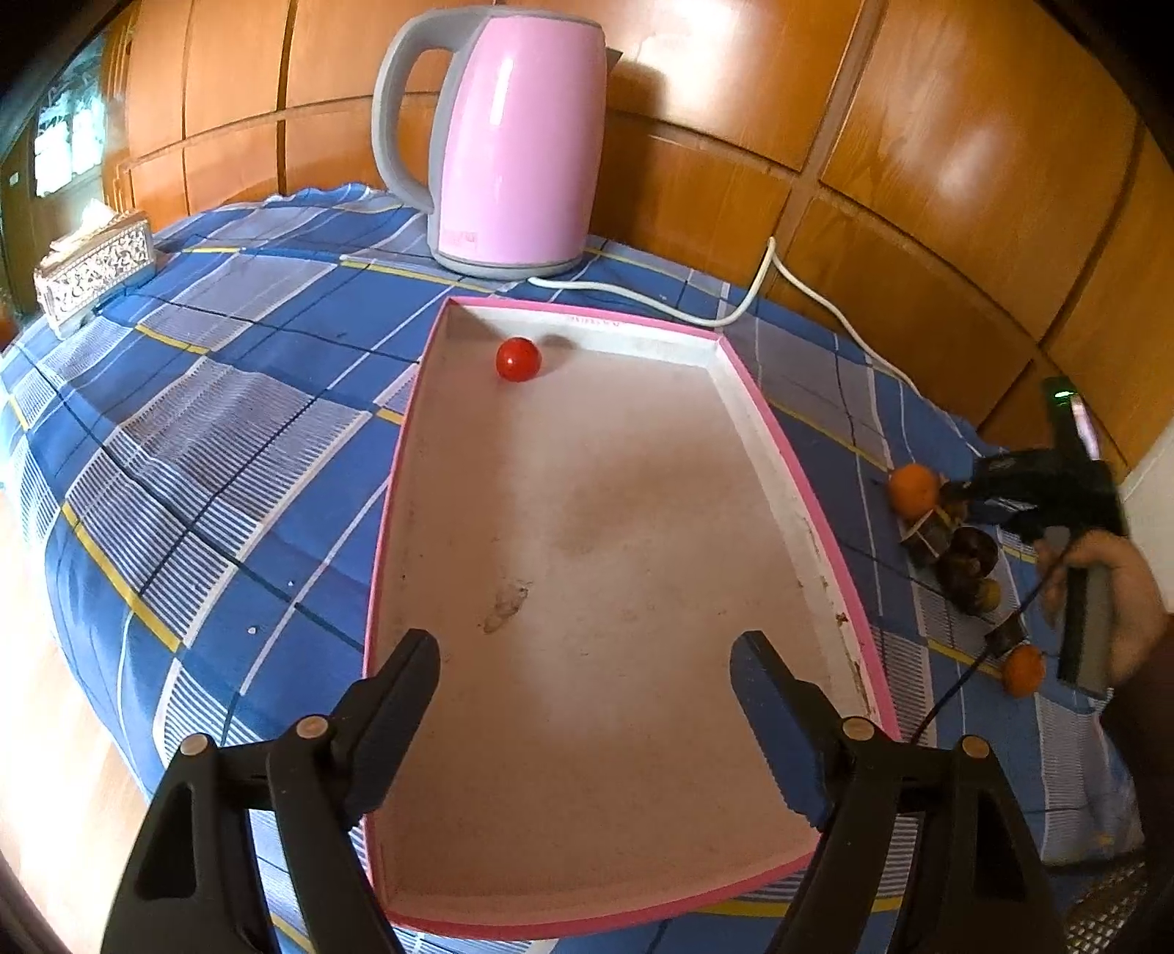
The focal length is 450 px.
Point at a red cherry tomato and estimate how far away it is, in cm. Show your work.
Pixel: (519, 359)
Opposite edges: (495, 359), (541, 359)
Span in pixels = 541 - 495 = 46 px
Real span ≈ 2.5 cm
Depth = focal length · real span / span in pixels = 450 · 2.5 / 46 = 24.5 cm
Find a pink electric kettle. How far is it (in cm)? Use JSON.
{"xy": [515, 144], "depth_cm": 24.9}
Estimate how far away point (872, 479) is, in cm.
29.2
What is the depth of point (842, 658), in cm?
16.8
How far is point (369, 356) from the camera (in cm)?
24.9
